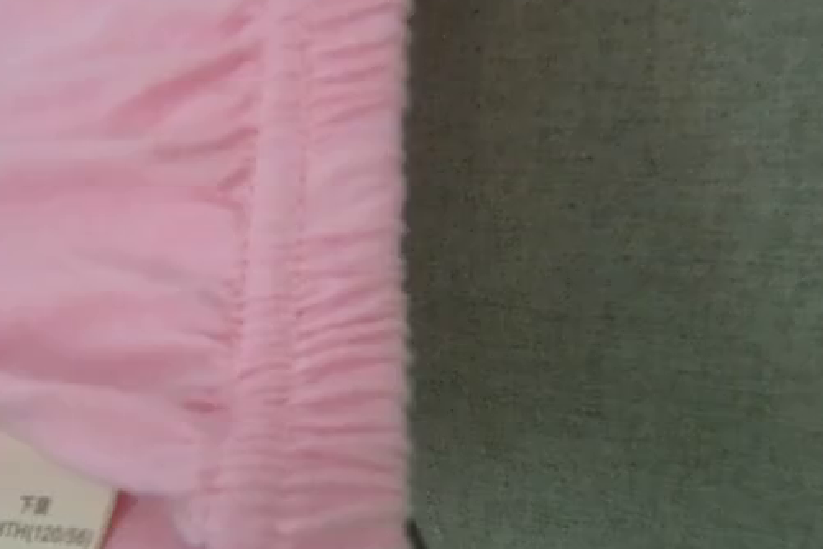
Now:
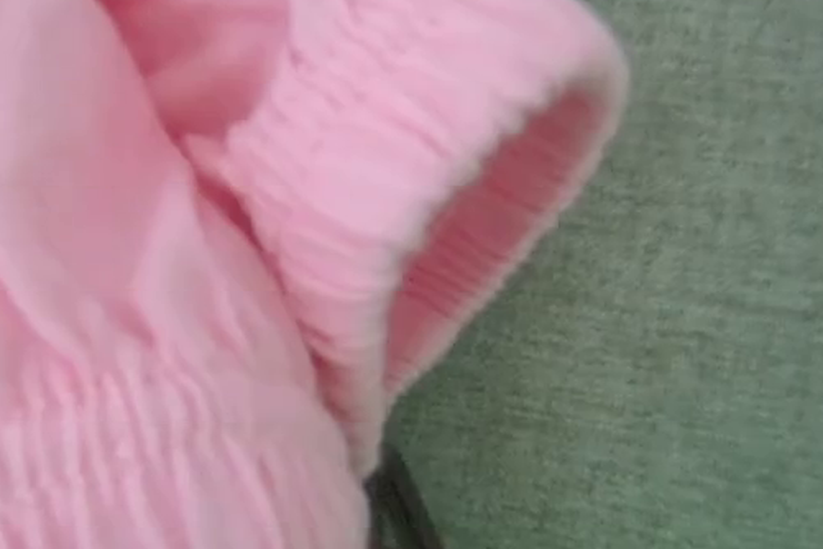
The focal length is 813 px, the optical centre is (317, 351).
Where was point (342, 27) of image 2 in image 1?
moved
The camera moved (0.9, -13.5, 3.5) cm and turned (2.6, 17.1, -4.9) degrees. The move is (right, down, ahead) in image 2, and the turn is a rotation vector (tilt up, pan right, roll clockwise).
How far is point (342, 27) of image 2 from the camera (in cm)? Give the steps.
Same point in image 1: it moved, so can't triangulate
Depth ≈ 7.4 cm
